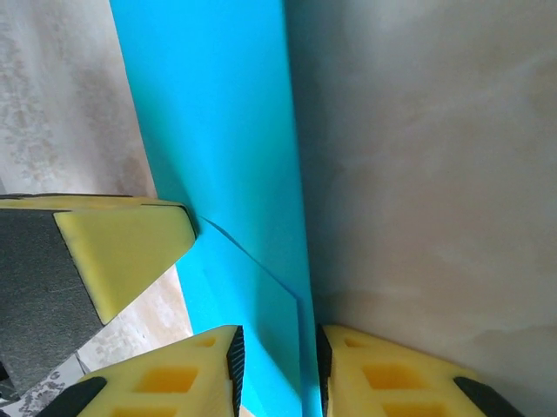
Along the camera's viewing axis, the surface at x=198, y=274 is 13.5 cm out.
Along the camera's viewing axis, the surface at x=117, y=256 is 10.2 cm out.
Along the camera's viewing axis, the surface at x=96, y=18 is 12.7 cm out.
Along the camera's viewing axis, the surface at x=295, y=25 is 6.8 cm out.
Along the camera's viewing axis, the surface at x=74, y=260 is 9.5 cm out.
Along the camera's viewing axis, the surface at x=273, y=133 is 7.7 cm out.
